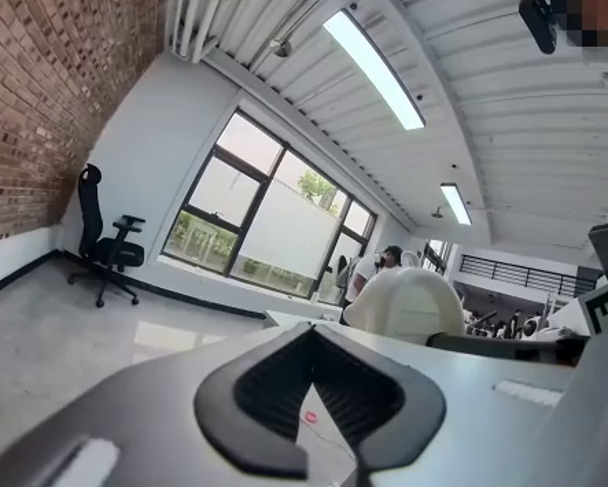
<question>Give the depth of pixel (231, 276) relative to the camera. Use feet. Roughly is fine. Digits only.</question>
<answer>9</answer>
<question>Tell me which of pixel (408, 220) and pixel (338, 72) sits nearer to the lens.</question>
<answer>pixel (338, 72)</answer>
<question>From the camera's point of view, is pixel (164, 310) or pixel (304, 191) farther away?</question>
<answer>pixel (304, 191)</answer>
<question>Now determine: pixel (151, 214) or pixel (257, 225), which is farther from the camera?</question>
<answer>pixel (257, 225)</answer>
